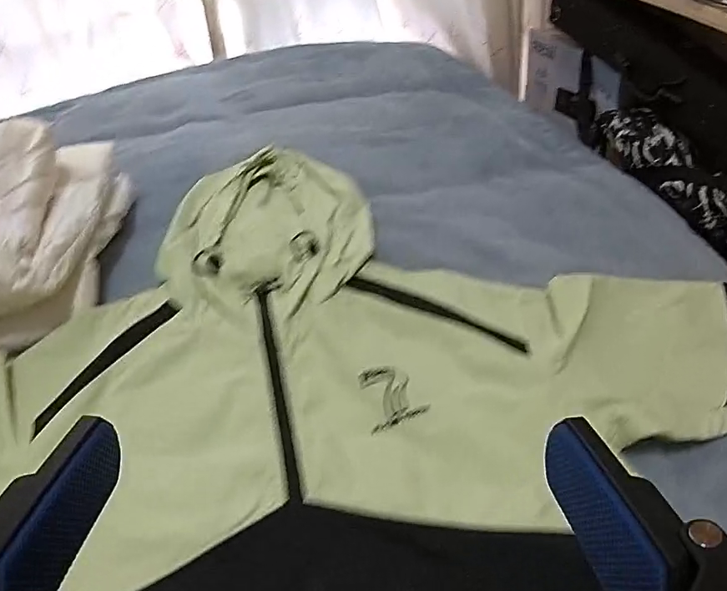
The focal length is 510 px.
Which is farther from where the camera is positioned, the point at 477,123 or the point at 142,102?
the point at 142,102

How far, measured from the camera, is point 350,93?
942mm

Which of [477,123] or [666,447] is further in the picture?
[477,123]

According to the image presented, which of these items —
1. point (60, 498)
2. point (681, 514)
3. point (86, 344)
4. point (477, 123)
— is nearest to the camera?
point (60, 498)

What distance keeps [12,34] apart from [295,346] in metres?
1.21

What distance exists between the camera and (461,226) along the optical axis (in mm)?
616

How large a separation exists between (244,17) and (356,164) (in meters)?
0.75

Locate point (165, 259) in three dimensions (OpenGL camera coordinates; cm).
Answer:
(-21.9, 4.0, -54.0)

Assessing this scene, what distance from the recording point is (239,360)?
467 millimetres

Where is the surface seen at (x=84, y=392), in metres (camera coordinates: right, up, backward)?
(-0.257, -0.093, -0.421)

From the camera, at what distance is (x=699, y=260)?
54.7cm

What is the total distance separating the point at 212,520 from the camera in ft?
1.12

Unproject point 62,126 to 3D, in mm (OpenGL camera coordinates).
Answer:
(-661, 372, -948)

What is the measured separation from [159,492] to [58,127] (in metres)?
0.94

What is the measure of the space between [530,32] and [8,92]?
1.45m

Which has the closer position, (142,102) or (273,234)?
(273,234)

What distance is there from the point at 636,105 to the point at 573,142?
0.37m

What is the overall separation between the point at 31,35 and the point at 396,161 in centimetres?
105.4

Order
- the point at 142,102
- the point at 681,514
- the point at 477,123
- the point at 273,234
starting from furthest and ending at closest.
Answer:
the point at 142,102 > the point at 477,123 > the point at 273,234 > the point at 681,514

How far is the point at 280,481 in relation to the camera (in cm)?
37.4

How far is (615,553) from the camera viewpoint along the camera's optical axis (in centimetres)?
7.6

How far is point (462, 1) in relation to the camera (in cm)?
112.6

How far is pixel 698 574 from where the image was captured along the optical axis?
0.06 metres
